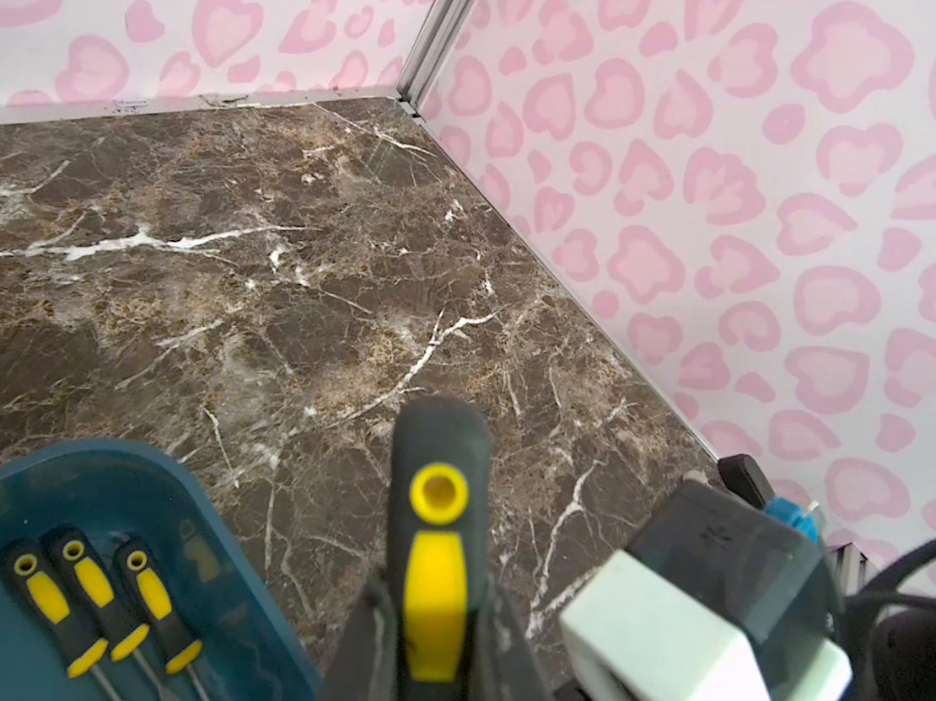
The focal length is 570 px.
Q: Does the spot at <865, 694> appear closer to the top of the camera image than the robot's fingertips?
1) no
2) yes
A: 1
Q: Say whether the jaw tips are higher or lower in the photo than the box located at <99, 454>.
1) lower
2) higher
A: 1
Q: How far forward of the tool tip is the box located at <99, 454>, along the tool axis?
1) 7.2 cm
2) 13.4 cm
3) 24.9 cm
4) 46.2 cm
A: 2
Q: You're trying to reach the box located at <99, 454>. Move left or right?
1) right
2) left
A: 2
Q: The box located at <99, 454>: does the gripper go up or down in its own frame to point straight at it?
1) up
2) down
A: 2
